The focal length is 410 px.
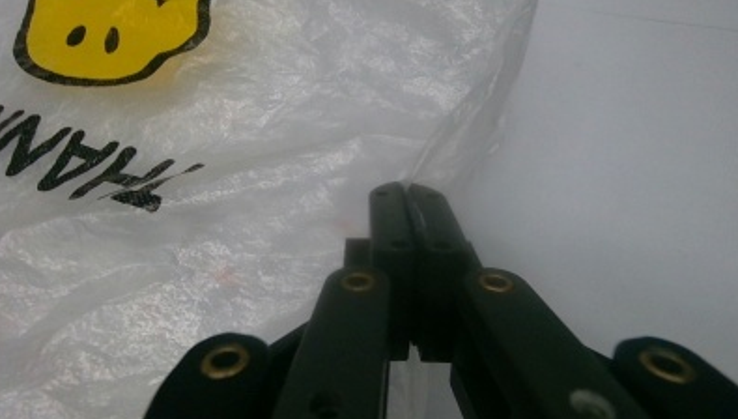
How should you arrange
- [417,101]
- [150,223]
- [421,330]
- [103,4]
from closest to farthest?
[421,330] < [150,223] < [417,101] < [103,4]

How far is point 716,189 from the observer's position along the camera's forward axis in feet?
0.437

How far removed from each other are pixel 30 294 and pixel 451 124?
141 mm

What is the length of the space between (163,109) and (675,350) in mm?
177

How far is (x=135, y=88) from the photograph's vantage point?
0.170 m

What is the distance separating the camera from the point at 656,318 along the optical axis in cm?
11.3

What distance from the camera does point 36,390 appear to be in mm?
98

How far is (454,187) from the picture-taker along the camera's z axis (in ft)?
0.426

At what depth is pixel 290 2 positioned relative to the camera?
180mm

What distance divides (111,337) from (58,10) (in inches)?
6.96

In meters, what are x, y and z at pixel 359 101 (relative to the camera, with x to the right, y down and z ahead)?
(-0.004, -0.042, 0.159)

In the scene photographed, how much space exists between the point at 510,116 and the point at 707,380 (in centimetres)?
11.7

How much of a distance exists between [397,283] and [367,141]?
7.5cm

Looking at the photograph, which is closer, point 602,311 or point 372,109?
point 602,311

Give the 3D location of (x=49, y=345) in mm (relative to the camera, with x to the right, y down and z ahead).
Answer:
(-83, 35, 104)

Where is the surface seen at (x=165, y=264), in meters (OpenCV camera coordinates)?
(-0.061, 0.016, 0.120)

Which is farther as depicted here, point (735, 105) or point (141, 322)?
point (735, 105)

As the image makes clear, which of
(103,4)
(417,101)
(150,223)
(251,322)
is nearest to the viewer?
(251,322)

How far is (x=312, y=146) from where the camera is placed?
0.480 ft

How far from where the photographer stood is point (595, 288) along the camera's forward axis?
0.119 m

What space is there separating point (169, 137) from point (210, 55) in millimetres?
42

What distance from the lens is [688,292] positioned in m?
0.117

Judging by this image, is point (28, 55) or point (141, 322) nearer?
point (141, 322)
